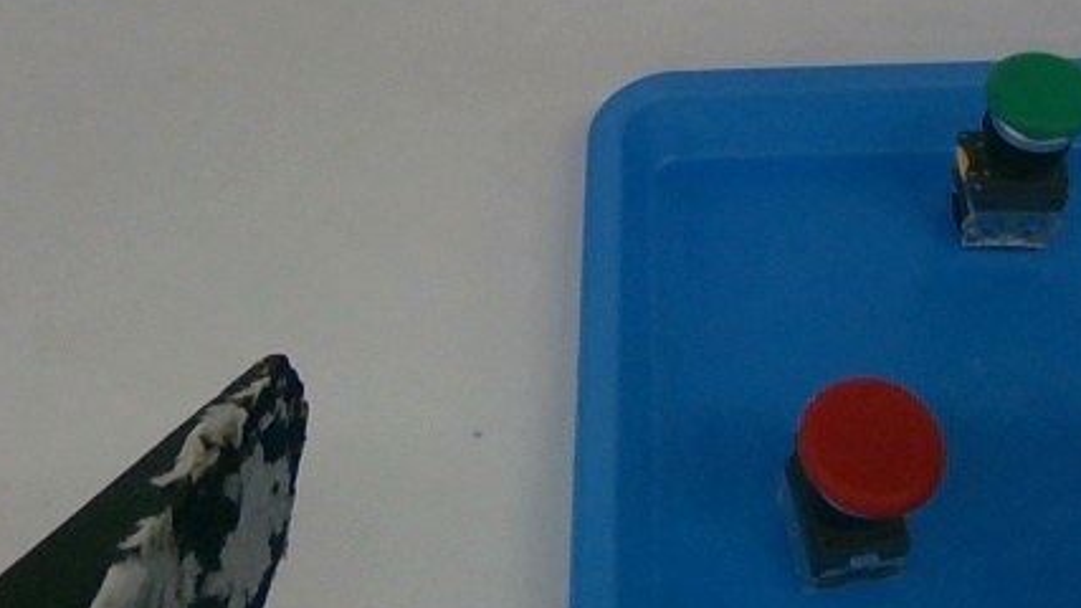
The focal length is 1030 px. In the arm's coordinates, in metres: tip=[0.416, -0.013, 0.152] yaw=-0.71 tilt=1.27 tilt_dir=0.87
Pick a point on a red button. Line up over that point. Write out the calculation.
Red button: at (867, 452)
Spot straight below the gripper: below the picture
Offset right in the picture ≈ 0.042 m
Offset up in the picture ≈ 0.071 m
Picture right, in the arm's axes = (cos(yaw), sin(yaw)) = (cos(-0.71), sin(-0.71)) = (0.758, -0.652)
Picture up, in the arm's axes = (-sin(yaw), cos(yaw)) = (0.652, 0.758)
Move = offset right × picture right + offset up × picture up = 0.042 × (0.758, -0.652) + 0.071 × (0.652, 0.758) = (0.078, 0.026) m
New position = tip + move = (0.416, -0.013) + (0.078, 0.026) = (0.494, 0.013) m
Length of the move = √(0.078² + 0.026²) = 0.082 m
Lined up before the move (within 0.02 m)? 0.082 ≥ 0.02, so no
